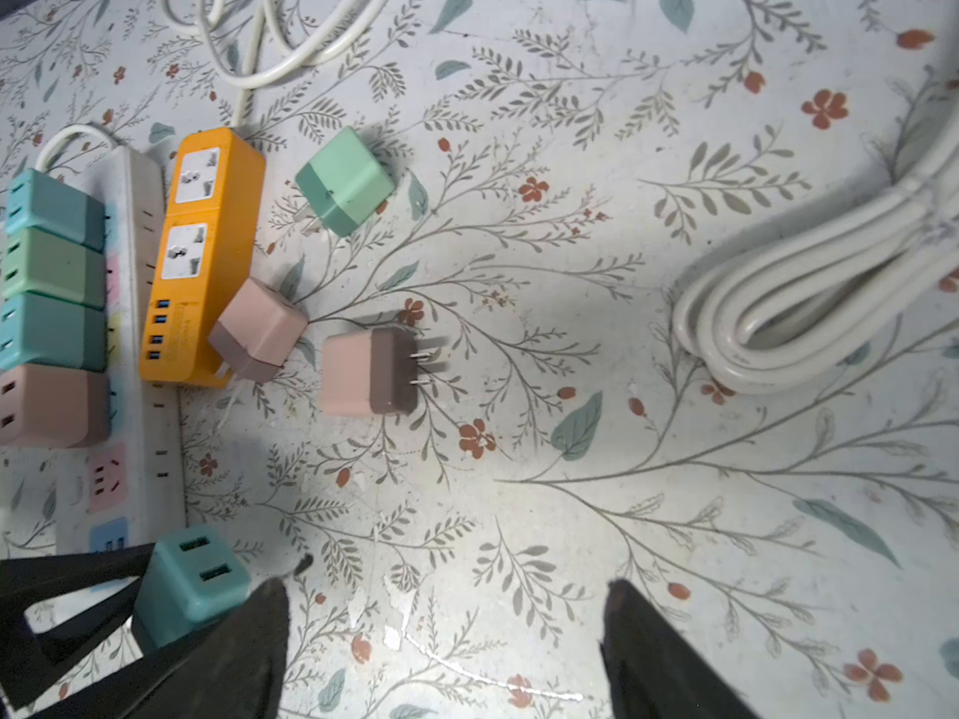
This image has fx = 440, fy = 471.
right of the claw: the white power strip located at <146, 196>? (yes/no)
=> no
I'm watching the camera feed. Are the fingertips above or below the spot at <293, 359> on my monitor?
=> below
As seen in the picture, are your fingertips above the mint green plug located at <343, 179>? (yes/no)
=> no
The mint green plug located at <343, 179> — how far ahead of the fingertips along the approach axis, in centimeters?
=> 20.3 centimeters
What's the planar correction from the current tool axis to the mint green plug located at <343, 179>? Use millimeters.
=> 63 millimeters left; 61 millimeters up
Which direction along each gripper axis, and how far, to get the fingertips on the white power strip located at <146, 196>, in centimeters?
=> 23.2 centimeters left; 4.1 centimeters up; 28.3 centimeters forward
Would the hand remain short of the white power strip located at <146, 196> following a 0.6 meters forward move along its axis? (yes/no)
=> no
